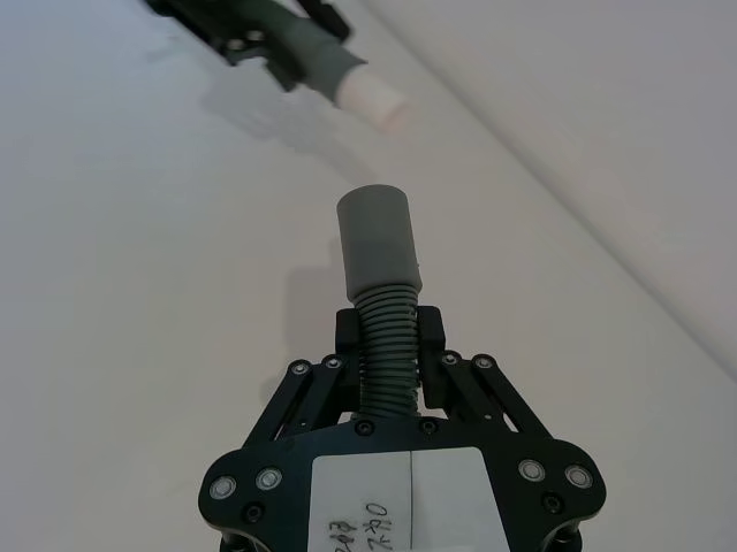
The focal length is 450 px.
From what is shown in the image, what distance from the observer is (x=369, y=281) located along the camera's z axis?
0.539 ft

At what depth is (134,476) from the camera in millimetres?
217

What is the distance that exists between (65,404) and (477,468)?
21.4cm

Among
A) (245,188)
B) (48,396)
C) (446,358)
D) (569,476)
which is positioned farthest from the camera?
(245,188)

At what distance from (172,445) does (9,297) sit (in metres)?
0.119

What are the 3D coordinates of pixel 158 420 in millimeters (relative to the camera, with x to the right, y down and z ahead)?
(-109, 74, 230)

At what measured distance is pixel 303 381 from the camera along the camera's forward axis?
0.142 metres

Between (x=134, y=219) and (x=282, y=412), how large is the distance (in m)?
0.203

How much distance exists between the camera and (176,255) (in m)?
0.273

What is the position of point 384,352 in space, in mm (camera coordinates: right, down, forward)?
(5, 27, 157)

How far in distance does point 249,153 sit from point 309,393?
0.236 metres

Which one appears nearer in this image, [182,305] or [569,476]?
[569,476]

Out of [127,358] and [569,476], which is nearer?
[569,476]

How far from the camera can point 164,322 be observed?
0.252 metres

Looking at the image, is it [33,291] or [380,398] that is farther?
[33,291]

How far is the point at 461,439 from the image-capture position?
11.1 centimetres

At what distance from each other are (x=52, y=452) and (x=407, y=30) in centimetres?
45.3

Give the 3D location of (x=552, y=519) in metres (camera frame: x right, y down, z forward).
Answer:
(0.038, 0.051, 0.094)

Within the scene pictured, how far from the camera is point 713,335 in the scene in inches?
14.63

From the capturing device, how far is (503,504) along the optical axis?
0.321ft

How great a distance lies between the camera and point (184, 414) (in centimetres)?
23.3

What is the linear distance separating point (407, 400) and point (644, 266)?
0.334 m

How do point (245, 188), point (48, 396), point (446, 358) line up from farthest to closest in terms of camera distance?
point (245, 188) → point (48, 396) → point (446, 358)
